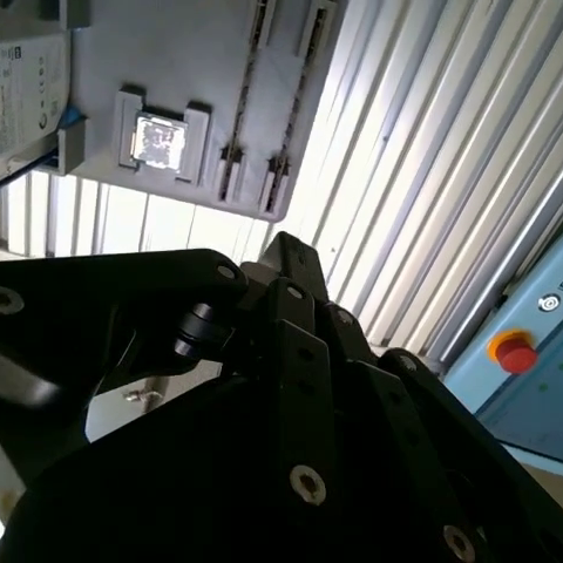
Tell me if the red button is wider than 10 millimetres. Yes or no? Yes.
